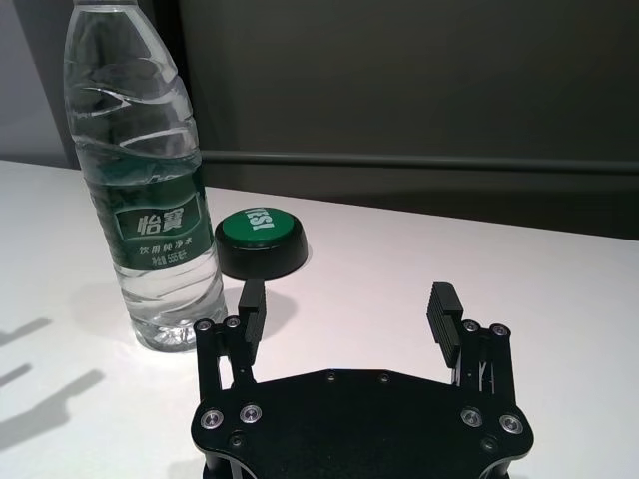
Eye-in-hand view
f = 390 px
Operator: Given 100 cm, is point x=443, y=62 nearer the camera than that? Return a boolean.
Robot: True
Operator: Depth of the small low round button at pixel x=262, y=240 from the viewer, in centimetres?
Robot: 31.4 cm.
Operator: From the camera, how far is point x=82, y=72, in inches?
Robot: 6.7 in.
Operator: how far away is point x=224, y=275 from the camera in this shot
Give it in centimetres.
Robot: 33.4 cm.
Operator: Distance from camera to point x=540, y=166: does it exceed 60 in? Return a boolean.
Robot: False
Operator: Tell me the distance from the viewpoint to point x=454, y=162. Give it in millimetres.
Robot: 693 mm.
